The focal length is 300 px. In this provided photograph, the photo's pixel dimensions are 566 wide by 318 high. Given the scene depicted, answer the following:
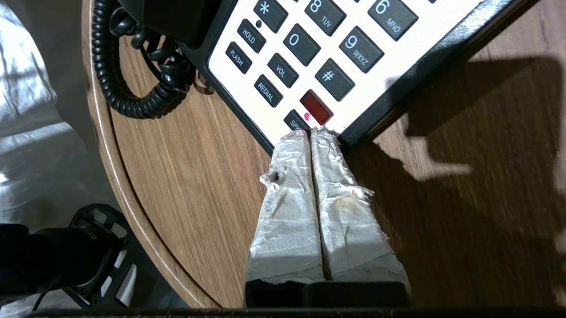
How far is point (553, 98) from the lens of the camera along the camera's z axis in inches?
4.63

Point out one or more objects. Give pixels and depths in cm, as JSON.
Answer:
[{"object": "red key", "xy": [315, 106], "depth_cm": 12.8}]

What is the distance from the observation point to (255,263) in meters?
0.07

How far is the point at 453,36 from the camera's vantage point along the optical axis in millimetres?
94

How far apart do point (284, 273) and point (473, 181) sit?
11.1 centimetres

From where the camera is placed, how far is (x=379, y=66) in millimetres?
109

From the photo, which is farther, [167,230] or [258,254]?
[167,230]

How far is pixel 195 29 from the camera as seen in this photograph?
0.14 m

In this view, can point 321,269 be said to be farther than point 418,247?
No

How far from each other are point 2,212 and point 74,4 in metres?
0.33

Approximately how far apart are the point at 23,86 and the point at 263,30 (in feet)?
1.22

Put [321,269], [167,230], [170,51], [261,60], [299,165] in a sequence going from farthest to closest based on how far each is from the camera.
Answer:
[167,230]
[170,51]
[261,60]
[299,165]
[321,269]

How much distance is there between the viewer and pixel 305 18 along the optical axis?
4.67 inches

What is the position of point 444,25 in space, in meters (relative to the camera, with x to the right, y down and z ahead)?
(0.052, -0.043, 0.094)

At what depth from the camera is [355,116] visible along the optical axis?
119mm

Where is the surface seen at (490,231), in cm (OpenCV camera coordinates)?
(9.7, 3.4, 13.8)

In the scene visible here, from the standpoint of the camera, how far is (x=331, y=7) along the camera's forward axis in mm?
111

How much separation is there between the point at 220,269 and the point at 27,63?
0.33 meters
